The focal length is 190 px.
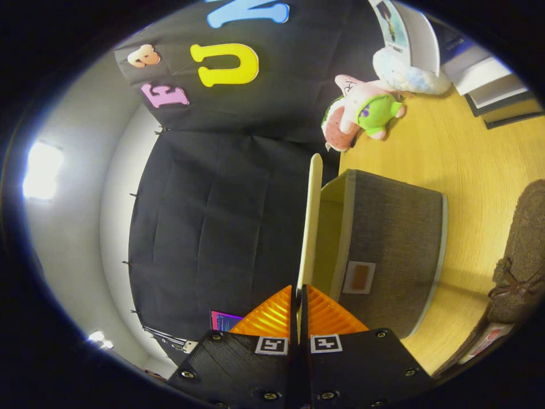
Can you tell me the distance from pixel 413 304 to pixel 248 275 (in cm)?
100.0

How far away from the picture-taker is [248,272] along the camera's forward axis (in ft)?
3.400

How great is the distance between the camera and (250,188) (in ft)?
3.800

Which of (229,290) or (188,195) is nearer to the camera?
(229,290)

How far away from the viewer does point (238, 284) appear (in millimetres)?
1017

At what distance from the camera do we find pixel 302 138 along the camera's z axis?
106.2 centimetres

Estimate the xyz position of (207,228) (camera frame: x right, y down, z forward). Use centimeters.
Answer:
(-40.7, 16.6, 110.1)

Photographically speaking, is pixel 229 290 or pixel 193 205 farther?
pixel 193 205

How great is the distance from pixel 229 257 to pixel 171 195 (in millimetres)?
634

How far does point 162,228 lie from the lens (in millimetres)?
1100

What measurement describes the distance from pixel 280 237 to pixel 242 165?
22.97 inches

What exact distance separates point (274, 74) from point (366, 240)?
775 millimetres

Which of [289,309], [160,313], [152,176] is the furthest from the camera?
[152,176]

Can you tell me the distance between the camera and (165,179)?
1.201 metres

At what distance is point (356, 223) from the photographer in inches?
6.62

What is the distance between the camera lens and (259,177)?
1.172 meters

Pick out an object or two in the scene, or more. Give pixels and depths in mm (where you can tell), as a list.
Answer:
- fuzzy brown shoe [531, 249]
- storage box [394, 244]: 162 mm
- wood-grain worktop [468, 153]

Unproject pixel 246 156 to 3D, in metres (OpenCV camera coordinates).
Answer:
(-0.180, -0.369, 1.212)
